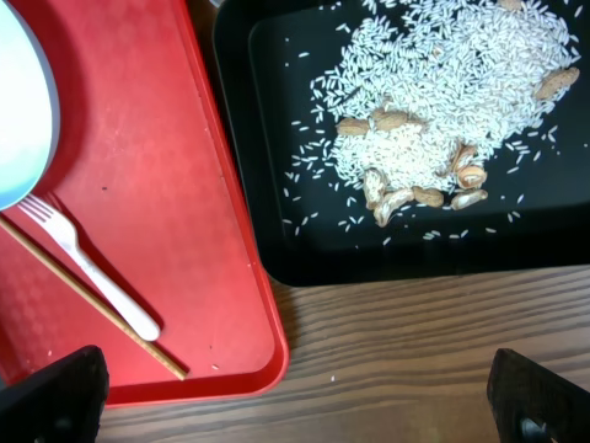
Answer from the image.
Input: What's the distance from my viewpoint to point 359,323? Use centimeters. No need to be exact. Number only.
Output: 32
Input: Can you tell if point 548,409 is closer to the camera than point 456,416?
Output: Yes.
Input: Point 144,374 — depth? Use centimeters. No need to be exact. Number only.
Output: 38
